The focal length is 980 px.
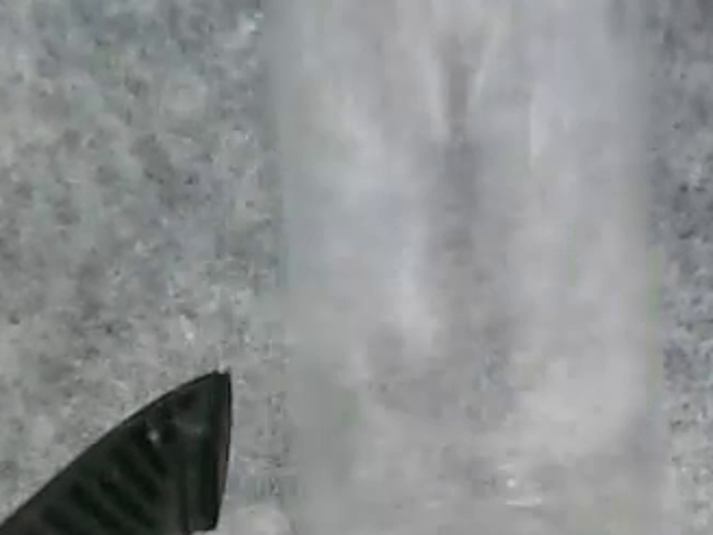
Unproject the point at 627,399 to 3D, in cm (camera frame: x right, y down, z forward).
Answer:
(4.4, 2.1, 16.1)

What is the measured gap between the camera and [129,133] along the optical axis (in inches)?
5.39

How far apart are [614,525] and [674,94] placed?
0.245 feet

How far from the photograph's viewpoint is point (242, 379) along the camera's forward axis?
0.153 meters

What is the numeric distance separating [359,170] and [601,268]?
0.135 feet

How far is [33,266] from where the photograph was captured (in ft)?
0.468

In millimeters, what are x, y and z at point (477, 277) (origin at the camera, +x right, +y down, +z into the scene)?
(19, 1, 150)

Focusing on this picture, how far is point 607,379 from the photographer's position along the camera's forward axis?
15.9cm

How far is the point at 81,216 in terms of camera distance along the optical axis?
0.141 m

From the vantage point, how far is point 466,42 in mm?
137

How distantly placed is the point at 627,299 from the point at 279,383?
0.184 ft

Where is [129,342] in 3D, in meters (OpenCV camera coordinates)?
(-0.034, 0.011, 0.149)

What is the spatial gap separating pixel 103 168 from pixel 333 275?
0.037 m

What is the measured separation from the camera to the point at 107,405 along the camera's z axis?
152mm

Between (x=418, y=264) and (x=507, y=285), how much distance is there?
0.015 m

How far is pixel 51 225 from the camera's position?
141 millimetres

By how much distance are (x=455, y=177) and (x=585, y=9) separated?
0.097ft

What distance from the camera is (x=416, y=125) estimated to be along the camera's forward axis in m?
0.141
